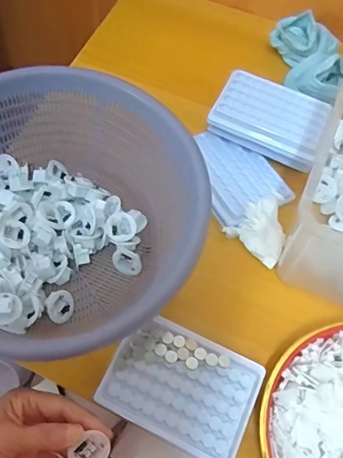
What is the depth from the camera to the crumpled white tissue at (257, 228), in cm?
46.9
